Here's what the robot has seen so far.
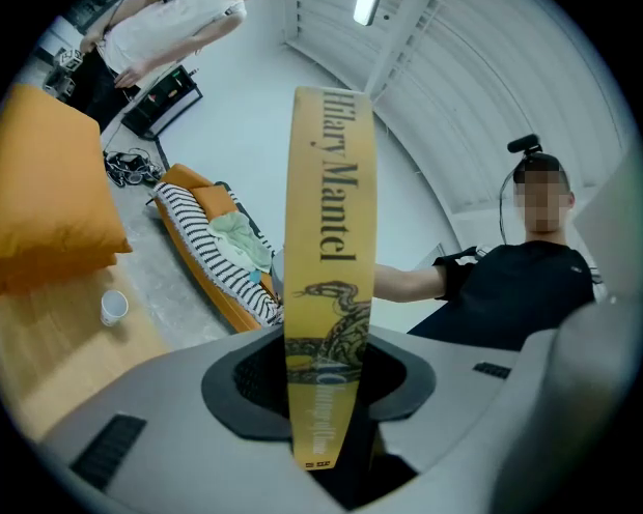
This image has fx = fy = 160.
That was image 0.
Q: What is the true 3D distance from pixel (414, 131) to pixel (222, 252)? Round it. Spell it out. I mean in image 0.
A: two hundred forty-five centimetres
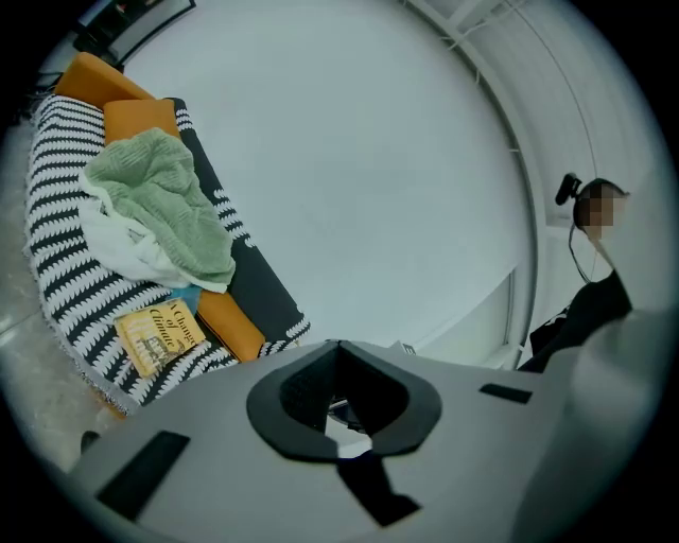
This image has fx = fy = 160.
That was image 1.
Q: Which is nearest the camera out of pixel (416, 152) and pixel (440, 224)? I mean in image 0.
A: pixel (416, 152)
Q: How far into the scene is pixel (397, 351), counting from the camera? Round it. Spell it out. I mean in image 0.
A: seven centimetres
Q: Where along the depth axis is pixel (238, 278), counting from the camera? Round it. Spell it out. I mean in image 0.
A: one hundred eleven centimetres
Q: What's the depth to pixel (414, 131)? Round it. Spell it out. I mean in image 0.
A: one hundred forty-three centimetres
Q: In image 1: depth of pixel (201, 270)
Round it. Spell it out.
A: forty-two centimetres
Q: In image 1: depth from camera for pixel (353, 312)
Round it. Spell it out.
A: eighty-three centimetres
